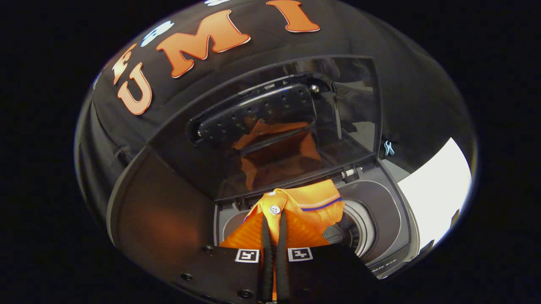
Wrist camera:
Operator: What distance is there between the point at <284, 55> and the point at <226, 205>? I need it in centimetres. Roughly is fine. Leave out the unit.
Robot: 62
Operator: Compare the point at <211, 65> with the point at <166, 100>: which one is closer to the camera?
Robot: point at <211, 65>
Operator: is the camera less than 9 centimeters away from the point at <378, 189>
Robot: no
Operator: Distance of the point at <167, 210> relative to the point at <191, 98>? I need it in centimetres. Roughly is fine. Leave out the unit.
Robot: 54
